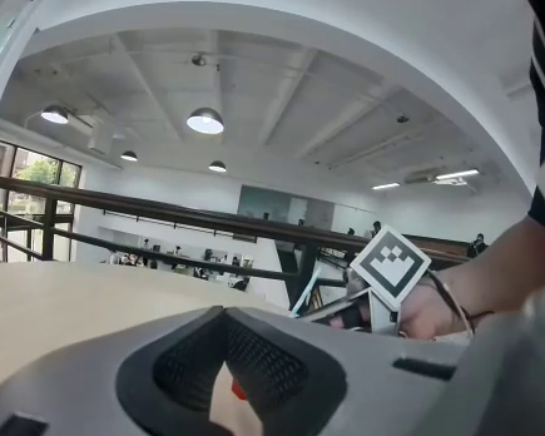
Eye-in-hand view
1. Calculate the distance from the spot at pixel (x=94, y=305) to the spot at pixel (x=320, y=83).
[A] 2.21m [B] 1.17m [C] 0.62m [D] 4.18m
D
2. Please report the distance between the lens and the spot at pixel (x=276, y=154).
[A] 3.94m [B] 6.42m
B
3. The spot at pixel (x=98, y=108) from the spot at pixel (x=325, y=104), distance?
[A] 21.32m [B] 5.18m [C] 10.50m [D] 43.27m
B
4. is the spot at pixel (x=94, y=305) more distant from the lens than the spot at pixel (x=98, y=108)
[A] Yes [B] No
B
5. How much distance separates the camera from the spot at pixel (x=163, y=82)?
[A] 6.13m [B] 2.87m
B
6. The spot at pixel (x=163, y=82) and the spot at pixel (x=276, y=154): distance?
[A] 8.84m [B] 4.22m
B
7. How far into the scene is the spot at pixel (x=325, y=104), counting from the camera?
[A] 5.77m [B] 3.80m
B
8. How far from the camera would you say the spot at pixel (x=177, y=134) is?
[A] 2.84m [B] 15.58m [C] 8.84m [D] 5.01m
D
